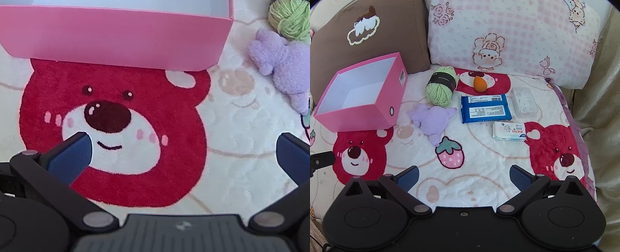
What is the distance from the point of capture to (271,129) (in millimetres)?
336

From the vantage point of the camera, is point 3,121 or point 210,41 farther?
point 3,121

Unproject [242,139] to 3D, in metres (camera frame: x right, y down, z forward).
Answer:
(0.101, 0.018, 0.331)

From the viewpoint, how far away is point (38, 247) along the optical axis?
0.183 ft

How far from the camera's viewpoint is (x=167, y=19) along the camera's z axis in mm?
261

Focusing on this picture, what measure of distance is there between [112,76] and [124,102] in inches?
1.54

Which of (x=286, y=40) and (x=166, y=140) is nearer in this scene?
(x=166, y=140)

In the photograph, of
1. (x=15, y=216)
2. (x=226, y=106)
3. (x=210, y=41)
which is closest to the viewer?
(x=15, y=216)

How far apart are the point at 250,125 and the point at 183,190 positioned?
11.4cm

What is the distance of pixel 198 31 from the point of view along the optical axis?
0.905 ft

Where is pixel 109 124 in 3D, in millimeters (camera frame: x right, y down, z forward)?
(-51, -1, 331)

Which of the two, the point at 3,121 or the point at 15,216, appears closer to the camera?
the point at 15,216

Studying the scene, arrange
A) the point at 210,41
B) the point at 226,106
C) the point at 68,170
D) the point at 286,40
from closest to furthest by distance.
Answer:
the point at 68,170 < the point at 210,41 < the point at 226,106 < the point at 286,40

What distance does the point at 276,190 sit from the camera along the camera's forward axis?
1.002 ft

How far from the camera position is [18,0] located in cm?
34.9

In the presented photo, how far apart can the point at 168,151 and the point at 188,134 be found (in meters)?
0.031

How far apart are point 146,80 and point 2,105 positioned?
0.189 metres

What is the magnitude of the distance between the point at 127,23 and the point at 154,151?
14.1 cm

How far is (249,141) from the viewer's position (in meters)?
0.330

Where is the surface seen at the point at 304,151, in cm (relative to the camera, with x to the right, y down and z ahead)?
(5.9, 1.2, 10.5)

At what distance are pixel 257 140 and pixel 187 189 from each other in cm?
10.3

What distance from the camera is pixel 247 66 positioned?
1.197 ft

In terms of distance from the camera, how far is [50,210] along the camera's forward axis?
0.068m
